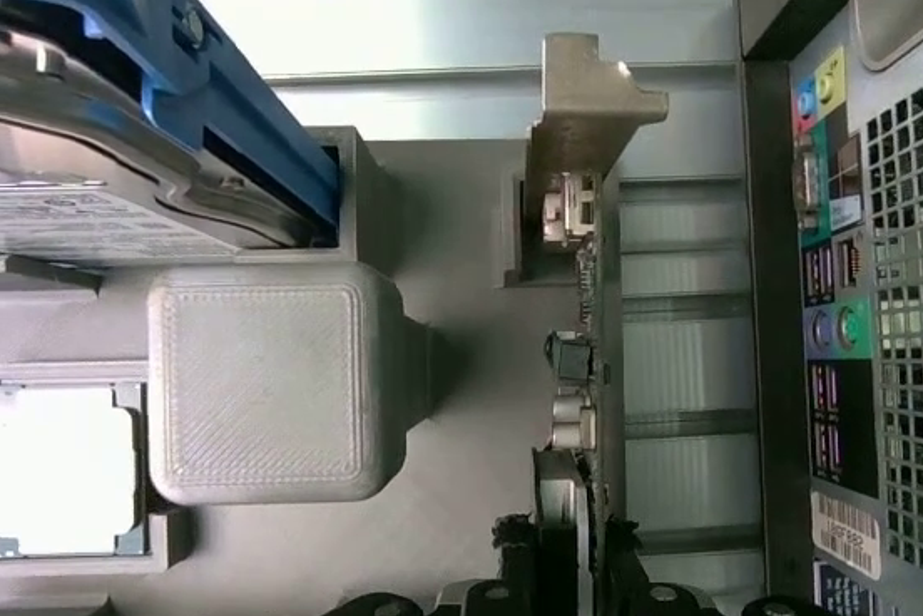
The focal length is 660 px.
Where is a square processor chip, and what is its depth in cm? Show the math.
Location: (54, 467)
Edges: (66, 389), (66, 553)
Size in the image = 553 - 389 = 164 px
True size ≈ 4.9 cm
Depth = focal length * true size / size in the image = 660 * 4.9 / 164 = 19.7 cm
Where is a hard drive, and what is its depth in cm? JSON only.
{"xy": [112, 156], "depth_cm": 10.0}
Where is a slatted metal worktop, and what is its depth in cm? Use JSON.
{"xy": [495, 15], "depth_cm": 22.5}
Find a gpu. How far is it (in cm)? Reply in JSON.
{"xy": [567, 501], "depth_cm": 14.7}
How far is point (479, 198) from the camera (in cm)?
21.8
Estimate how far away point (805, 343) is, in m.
0.21
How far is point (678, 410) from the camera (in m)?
0.23
